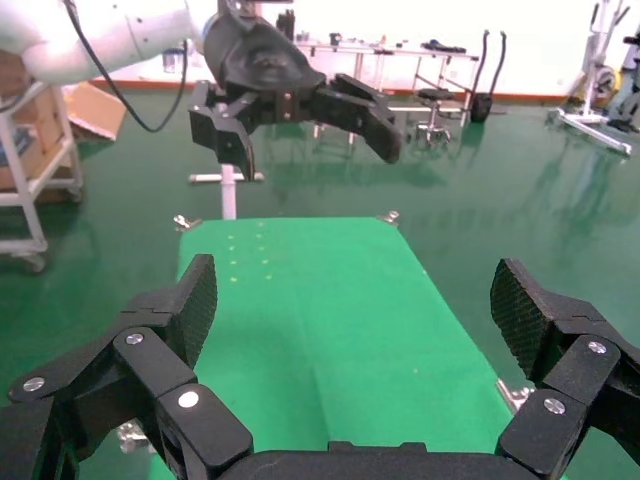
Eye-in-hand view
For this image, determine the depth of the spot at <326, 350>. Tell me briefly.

Somewhere near 3.1 ft.

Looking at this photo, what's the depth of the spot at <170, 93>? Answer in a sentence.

It's 16.7 ft away.

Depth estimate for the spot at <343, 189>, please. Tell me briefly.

Roughly 12.3 ft from the viewpoint.

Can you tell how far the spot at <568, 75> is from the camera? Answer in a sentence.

I'd estimate 18.2 ft.

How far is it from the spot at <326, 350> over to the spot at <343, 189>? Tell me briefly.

Roughly 9.5 ft.

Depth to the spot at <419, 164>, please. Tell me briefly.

Looks like 13.7 ft.

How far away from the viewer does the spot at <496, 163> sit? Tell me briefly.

Close to 13.8 ft.

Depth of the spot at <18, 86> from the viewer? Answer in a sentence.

I'd estimate 7.7 ft.

